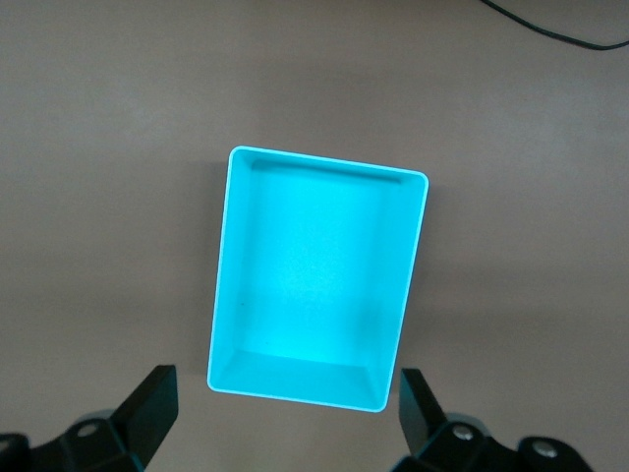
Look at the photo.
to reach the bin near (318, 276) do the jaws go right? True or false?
true
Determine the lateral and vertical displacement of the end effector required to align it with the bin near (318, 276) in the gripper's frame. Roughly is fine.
0.02m right, 0.05m down
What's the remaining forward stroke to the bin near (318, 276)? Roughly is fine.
0.40m
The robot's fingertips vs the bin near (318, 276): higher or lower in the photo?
lower
